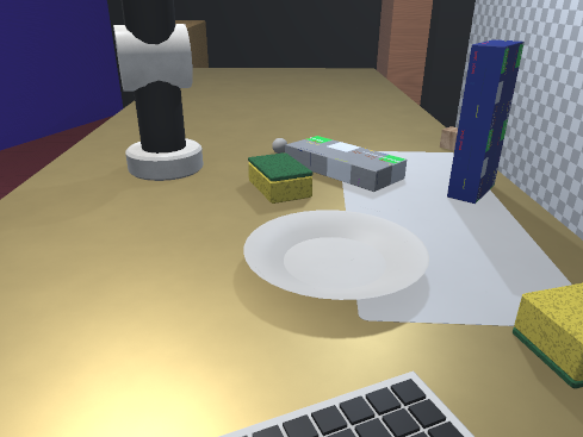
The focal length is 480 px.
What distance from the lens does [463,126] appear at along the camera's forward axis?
1.955 feet

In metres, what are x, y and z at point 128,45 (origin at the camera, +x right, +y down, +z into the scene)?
(-0.209, -0.221, 0.618)

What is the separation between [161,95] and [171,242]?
245mm

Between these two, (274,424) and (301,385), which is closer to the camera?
(274,424)

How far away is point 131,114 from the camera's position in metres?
1.061

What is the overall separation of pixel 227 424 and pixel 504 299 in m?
0.270

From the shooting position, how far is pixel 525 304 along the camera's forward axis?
36.3cm

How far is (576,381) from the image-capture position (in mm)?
326

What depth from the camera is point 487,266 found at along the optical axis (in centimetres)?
47.8

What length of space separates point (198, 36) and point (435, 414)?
1.900 meters

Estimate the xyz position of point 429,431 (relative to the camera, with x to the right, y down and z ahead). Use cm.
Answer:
(8.0, 12.4, 27.4)

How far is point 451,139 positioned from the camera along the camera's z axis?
83.1 centimetres

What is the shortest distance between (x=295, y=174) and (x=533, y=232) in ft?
0.950

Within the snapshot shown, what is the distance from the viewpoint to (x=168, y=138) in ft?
2.260

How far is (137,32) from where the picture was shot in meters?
0.620

